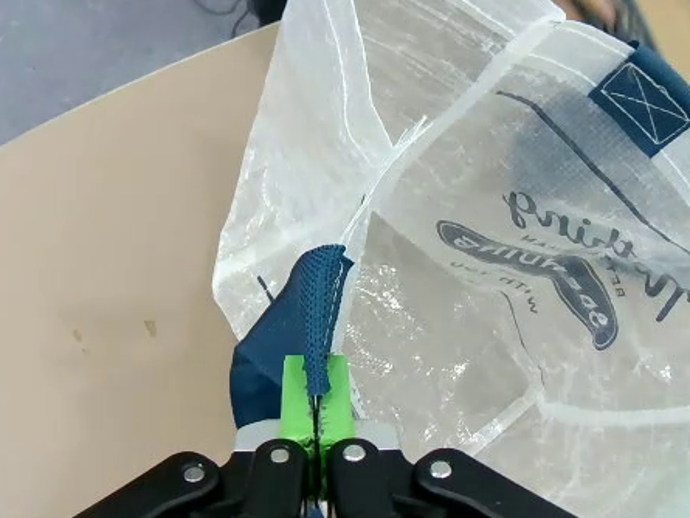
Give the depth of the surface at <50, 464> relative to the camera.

37.9 cm

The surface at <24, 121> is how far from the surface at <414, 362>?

124.8 cm

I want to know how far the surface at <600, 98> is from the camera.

19.1 cm

